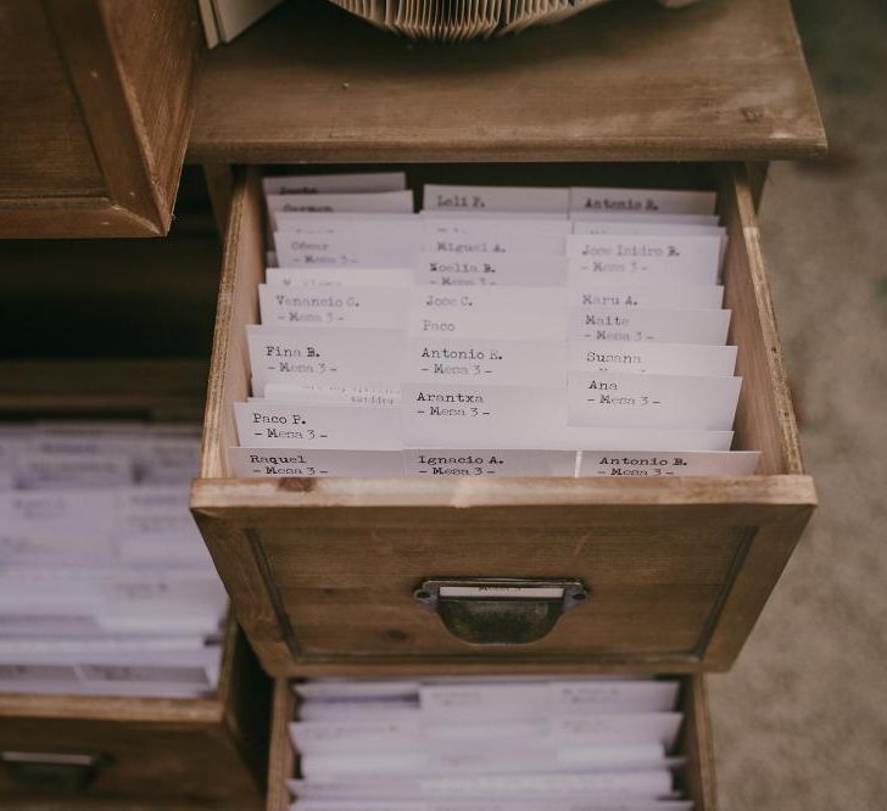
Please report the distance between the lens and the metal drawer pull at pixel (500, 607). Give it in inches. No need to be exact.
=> About 29 inches.
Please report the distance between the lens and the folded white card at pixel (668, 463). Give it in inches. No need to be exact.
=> About 27 inches.
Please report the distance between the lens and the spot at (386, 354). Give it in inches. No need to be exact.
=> About 29 inches.
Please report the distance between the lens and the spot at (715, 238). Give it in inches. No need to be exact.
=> About 30 inches.
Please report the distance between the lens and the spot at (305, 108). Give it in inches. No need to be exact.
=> About 29 inches.
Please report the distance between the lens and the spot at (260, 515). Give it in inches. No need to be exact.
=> About 26 inches.
